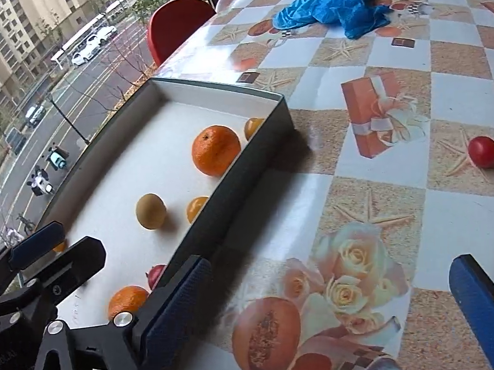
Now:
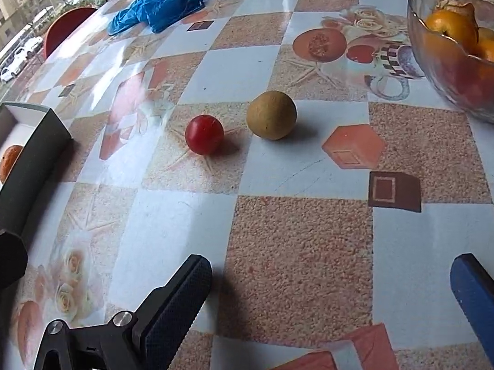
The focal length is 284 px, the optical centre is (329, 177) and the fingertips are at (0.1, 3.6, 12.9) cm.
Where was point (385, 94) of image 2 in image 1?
out of view
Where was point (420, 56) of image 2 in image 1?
out of view
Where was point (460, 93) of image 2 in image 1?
out of view
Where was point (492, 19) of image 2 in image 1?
out of view
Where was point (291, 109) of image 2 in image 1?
out of view
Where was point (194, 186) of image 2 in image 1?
[479, 190]
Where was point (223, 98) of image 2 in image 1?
[473, 121]
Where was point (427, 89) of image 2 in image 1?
out of view
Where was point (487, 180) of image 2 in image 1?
out of view
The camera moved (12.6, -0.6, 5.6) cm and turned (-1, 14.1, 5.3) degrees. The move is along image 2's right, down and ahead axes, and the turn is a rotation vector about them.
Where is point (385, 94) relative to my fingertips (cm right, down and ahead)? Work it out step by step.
Match in image 1: out of view, so can't triangulate
Depth ≈ 16.9 cm
Right of the camera ≈ 3.5 cm
Down from the camera ≈ -5.2 cm
From the fingertips = (right, down, depth) - fingertips = (3.5, -5.2, 16.9) - (0.1, 3.6, 12.9) = (3.4, -8.8, 4.0) cm
Between the fingers? no
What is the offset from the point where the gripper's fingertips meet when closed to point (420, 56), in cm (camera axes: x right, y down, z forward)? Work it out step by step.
Match in image 1: out of view, so can't triangulate
Depth ≈ 15.5 cm
Right of the camera ≈ 5.5 cm
Down from the camera ≈ -7.4 cm
From the fingertips = (right, down, depth) - fingertips = (5.5, -7.4, 15.5) - (0.1, 3.6, 12.9) = (5.4, -11.0, 2.6) cm
Between the fingers? no
